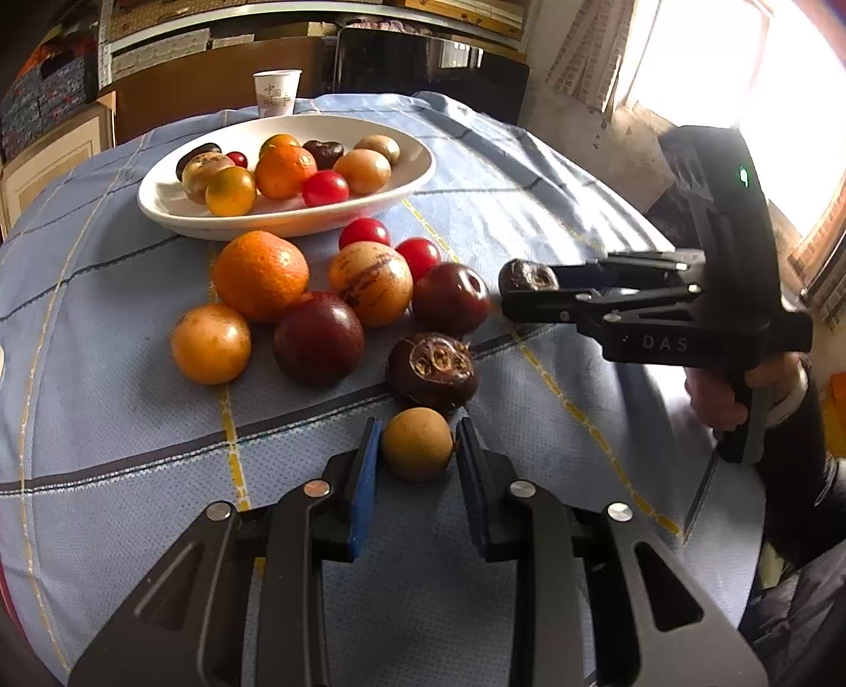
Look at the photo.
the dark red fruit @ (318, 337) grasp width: 1.4 in.
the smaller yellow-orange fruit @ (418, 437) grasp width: 1.0 in.
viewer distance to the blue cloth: 5.8 in.
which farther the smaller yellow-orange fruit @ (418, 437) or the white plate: The white plate.
